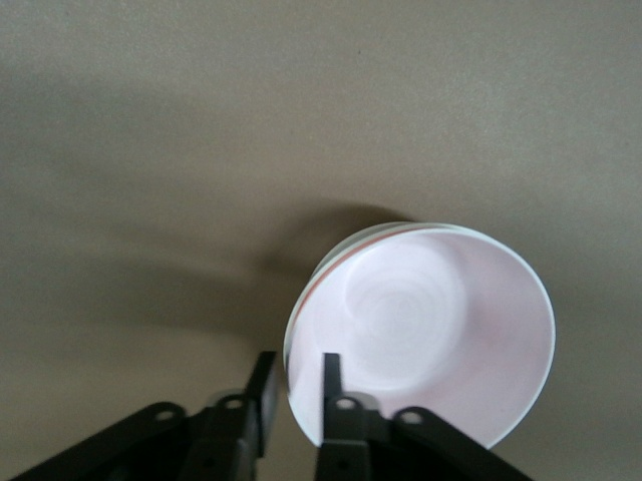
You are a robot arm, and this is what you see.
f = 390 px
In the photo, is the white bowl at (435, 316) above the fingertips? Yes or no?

Yes

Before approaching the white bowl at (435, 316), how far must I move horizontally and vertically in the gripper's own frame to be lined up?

Right by 6.8 cm / up by 2.2 cm

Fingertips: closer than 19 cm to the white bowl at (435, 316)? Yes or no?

Yes

